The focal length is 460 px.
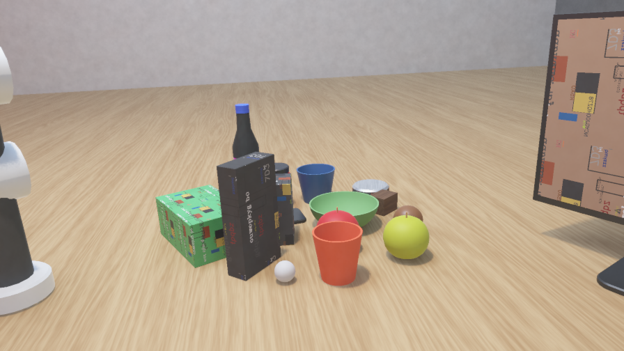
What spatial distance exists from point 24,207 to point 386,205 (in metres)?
0.867

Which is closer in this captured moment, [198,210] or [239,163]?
[239,163]

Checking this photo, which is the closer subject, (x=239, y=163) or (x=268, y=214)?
(x=239, y=163)

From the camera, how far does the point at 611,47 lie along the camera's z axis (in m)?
0.670

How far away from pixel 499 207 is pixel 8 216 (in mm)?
906

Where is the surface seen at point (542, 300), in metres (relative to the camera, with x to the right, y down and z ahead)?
(0.329, 0.178, 0.650)

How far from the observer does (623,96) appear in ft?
2.198

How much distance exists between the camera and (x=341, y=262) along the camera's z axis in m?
0.690

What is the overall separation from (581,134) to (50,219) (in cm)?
107.5

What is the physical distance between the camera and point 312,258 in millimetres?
800

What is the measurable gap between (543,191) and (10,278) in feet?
2.869

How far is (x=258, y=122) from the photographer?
2.049 metres

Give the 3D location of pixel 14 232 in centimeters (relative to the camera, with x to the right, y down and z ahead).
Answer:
(-43.9, 8.4, 67.4)

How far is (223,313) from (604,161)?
0.625 metres

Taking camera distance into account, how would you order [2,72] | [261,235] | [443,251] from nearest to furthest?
[2,72], [261,235], [443,251]

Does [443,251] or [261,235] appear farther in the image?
[443,251]

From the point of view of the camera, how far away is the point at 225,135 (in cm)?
180.6

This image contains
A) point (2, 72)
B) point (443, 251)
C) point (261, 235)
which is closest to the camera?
point (2, 72)

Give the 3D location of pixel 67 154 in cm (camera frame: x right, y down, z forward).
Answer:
(-86.3, -7.5, 161.1)

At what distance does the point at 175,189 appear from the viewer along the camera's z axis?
1188 millimetres

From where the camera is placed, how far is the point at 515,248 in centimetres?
80.4

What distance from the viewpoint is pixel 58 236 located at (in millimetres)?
933

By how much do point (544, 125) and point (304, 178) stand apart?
0.490 m
